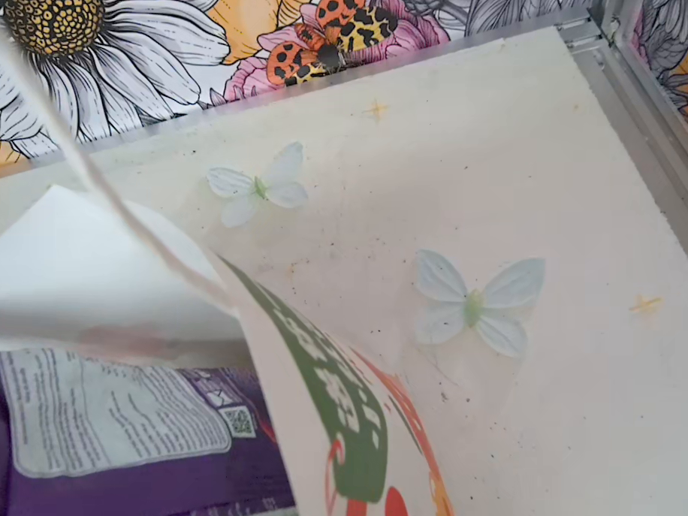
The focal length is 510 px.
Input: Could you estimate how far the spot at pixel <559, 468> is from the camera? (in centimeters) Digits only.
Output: 34.1
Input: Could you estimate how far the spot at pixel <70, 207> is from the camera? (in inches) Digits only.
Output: 5.4
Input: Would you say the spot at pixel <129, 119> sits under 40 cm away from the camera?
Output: no
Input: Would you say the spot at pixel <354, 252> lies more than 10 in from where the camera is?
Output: yes
